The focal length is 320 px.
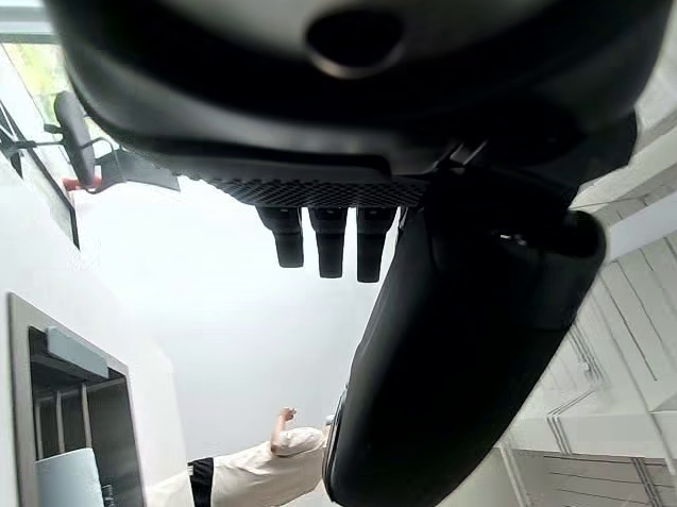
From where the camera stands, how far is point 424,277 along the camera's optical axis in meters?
0.06

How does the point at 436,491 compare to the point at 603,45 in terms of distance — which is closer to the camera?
the point at 603,45

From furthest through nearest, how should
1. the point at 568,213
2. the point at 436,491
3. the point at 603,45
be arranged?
the point at 436,491, the point at 568,213, the point at 603,45

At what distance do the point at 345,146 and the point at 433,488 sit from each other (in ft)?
0.28

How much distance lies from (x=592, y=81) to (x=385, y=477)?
91 mm

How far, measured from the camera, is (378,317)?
7.3 centimetres

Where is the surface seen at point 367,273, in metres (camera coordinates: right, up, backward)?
(0.016, -0.011, -0.178)

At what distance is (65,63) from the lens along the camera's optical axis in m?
0.05

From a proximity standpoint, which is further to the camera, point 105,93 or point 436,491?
point 436,491

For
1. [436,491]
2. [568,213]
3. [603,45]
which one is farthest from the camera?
[436,491]

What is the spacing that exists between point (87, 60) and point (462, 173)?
0.06m

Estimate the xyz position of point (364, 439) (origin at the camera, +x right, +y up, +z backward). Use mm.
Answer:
(6, -46, -77)

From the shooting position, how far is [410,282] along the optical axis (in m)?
0.06

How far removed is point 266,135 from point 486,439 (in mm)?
80

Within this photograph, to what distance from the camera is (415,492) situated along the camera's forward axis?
0.08 metres

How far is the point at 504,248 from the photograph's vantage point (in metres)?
0.06

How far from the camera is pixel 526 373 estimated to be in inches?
2.53

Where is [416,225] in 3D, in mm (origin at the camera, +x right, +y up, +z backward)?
(16, 6, -65)

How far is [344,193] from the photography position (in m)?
0.09

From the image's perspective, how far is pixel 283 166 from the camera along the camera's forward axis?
0.203 ft

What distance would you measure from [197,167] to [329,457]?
85 mm

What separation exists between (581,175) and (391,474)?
0.08m
